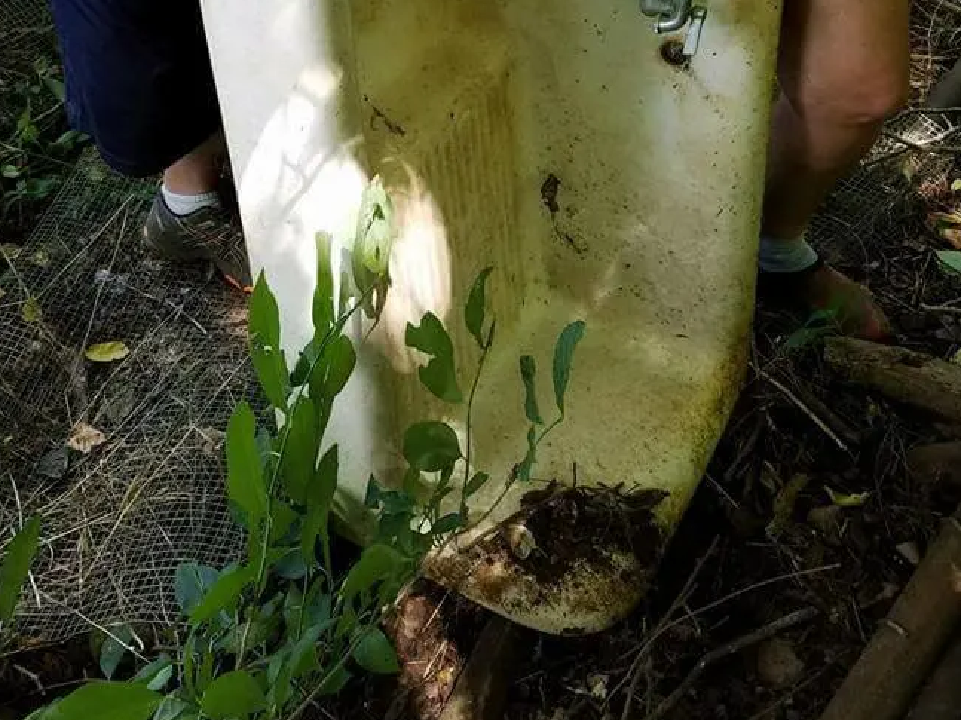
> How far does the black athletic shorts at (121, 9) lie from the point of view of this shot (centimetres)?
241.8 cm
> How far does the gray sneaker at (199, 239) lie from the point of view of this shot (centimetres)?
286.0 cm
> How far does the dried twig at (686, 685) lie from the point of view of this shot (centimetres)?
225.8 cm
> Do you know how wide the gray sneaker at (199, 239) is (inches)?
3.6 in
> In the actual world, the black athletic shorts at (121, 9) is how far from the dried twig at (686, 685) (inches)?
40.9 in
